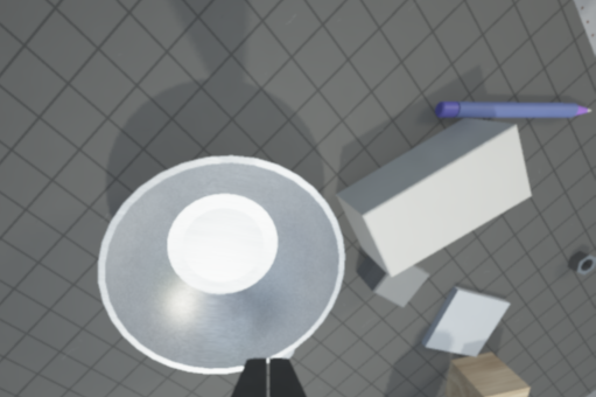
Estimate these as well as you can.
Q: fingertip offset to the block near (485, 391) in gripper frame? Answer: Right by 17.3 cm, down by 12.7 cm, forward by 12.3 cm
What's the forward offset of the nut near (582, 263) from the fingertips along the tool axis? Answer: 15.9 cm
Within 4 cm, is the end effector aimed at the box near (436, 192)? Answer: Nope
